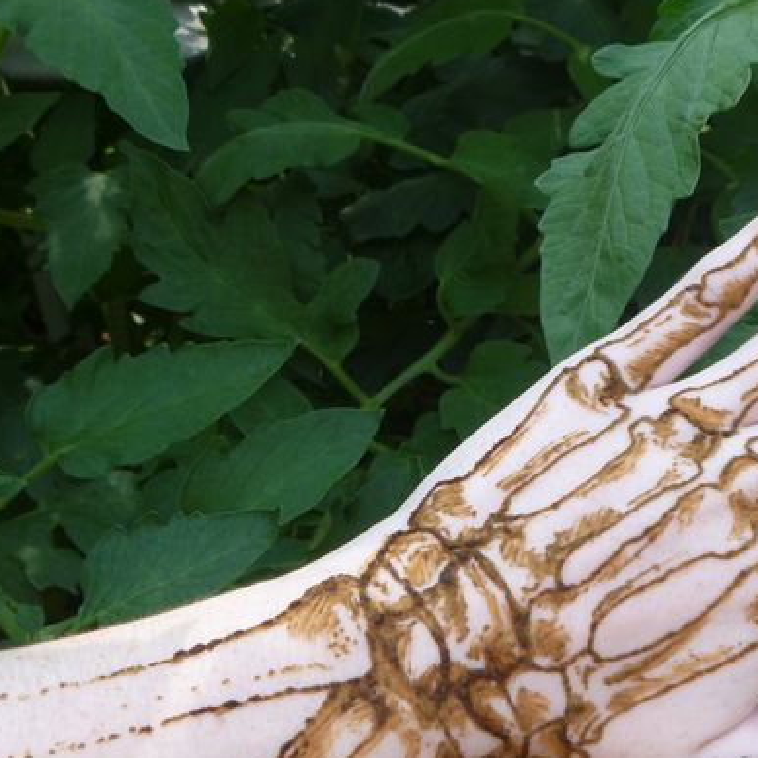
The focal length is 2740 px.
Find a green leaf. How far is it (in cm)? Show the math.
Position in the image: (644, 158)
Endpoints: (546, 341), (737, 2)
Span in the image = √((737 - 546)² + (341 - 2)²) = 389 px
Physical span ≈ 9.0 cm
Distance from the camera = focal length · physical span / span in the image = 2740 · 9.0 / 389 = 63.4 cm
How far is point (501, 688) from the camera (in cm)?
59.2
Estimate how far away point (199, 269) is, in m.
0.733
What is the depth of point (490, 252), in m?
0.752
